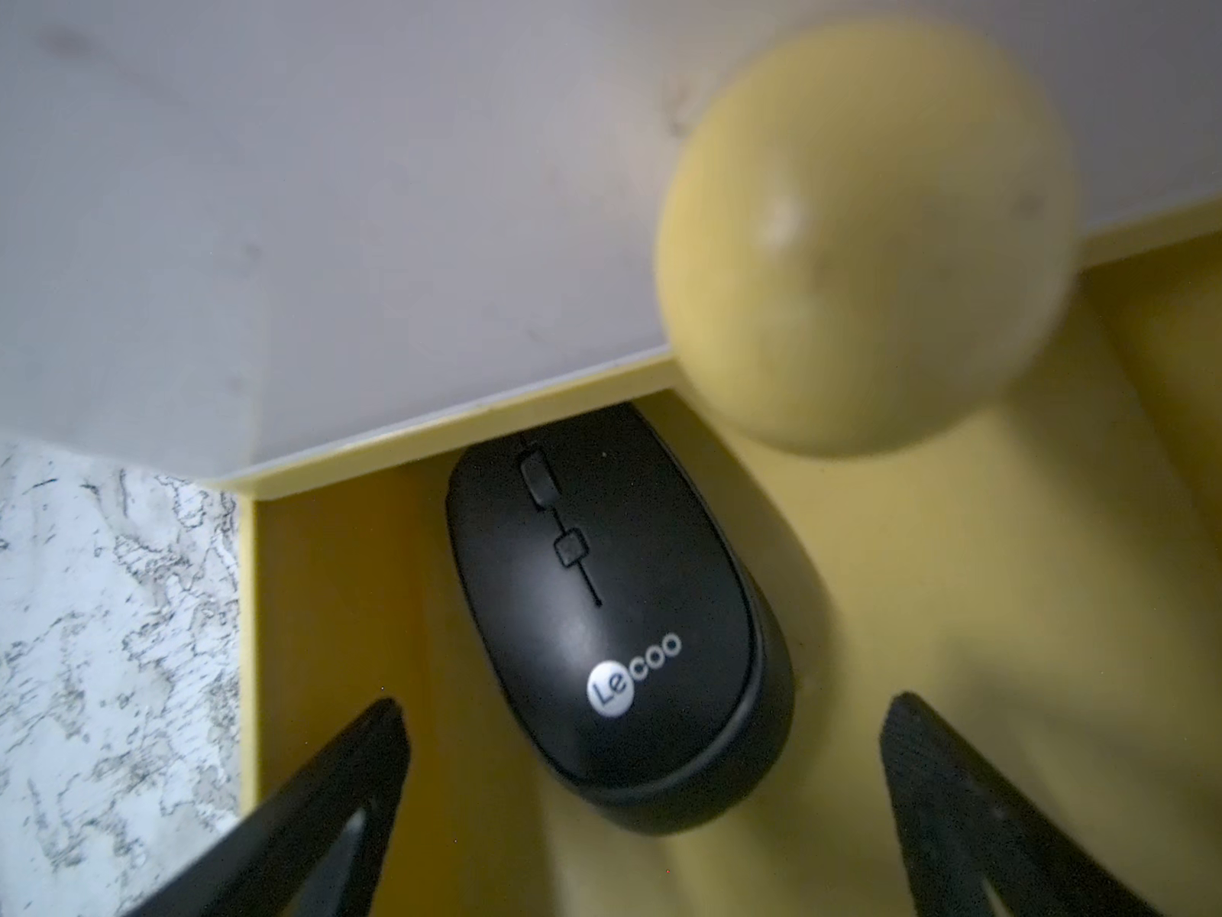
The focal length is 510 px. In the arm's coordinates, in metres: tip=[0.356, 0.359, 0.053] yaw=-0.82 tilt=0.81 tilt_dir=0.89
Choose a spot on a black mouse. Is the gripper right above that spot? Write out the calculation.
Black mouse: at (635, 644)
Where the gripper would land: (640, 734)
Offset right in the picture ≈ -0.001 m
Offset up in the picture ≈ 0.016 m
Picture right, in the arm's axes = (cos(yaw), sin(yaw)) = (cos(-0.82), sin(-0.82)) = (0.682, -0.731)
Picture up, in the arm's axes = (-sin(yaw), cos(yaw)) = (0.731, 0.682)
Move = offset right × picture right + offset up × picture up = -0.001 × (0.682, -0.731) + 0.016 × (0.731, 0.682) = (0.011, 0.012) m
Goal = tip + move = (0.356, 0.359) + (0.011, 0.012) = (0.367, 0.371) m
Distance to move = √(0.011² + 0.012²) = 0.016 m
Lined up (within 0.02 m)? 0.016 < 0.02, so yes
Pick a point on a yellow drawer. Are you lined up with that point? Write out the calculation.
Yellow drawer: at (1001, 568)
Where the gripper would land: (640, 734)
Offset right in the picture ≈ 0.085 m
Offset up in the picture ≈ 0.032 m
Picture right, in the arm's axes = (cos(yaw), sin(yaw)) = (cos(-0.82), sin(-0.82)) = (0.682, -0.731)
Picture up, in the arm's axes = (-sin(yaw), cos(yaw)) = (0.731, 0.682)
Move = offset right × picture right + offset up × picture up = 0.085 × (0.682, -0.731) + 0.032 × (0.731, 0.682) = (0.081, -0.040) m
Goal = tip + move = (0.356, 0.359) + (0.081, -0.040) = (0.437, 0.319) m
Distance to move = √(0.081² + (-0.040)²) = 0.090 m
Lined up (within 0.02 m)? 0.090 ≥ 0.02, so no
